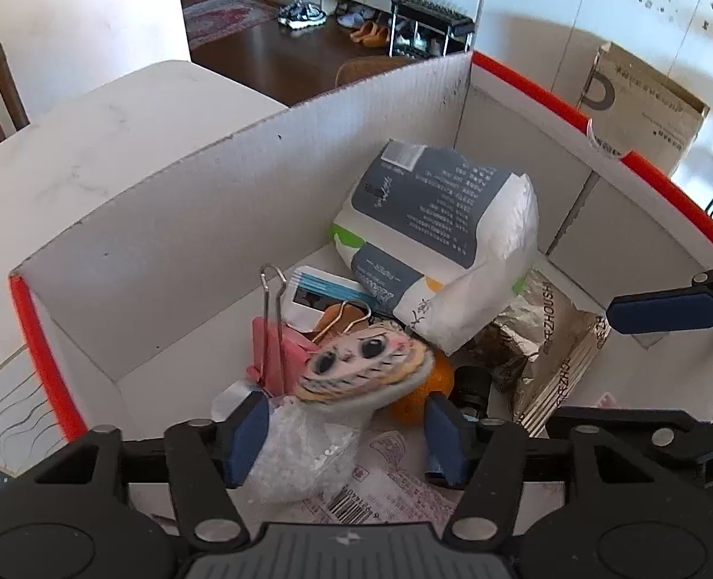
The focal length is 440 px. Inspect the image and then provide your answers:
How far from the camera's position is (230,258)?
0.736 feet

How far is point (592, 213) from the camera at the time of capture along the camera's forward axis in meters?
0.235

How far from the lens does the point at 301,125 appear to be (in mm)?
197

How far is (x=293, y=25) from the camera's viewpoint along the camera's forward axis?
2.105 meters

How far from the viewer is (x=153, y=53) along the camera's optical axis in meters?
0.985

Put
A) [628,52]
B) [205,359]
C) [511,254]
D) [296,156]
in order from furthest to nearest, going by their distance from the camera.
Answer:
[628,52] > [205,359] > [296,156] > [511,254]

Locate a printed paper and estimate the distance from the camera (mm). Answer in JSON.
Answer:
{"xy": [386, 498], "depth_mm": 154}

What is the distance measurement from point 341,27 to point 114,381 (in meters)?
2.473

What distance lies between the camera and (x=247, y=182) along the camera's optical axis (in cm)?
19.8

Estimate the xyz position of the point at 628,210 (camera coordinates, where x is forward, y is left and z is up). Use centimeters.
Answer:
(21.1, -15.4, 4.5)

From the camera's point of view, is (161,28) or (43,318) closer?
(43,318)

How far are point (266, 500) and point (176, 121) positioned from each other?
0.337 metres

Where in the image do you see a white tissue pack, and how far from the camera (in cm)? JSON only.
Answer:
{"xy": [440, 223], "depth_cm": 20.0}

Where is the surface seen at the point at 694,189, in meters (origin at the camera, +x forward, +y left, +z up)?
(1.291, -1.313, 0.391)

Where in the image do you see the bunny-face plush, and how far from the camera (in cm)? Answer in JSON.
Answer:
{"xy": [364, 360], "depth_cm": 16.9}

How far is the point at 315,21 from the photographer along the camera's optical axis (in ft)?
7.042

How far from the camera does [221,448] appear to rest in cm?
9.5

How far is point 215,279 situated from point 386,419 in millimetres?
115

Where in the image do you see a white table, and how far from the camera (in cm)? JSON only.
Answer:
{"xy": [59, 153], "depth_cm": 33.4}

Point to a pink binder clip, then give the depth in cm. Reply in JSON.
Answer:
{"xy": [275, 351], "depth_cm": 19.9}

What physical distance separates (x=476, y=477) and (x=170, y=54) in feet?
4.273

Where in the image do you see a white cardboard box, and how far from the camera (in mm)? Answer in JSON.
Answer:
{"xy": [188, 234], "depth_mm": 192}

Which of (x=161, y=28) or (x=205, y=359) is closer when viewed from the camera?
(x=205, y=359)
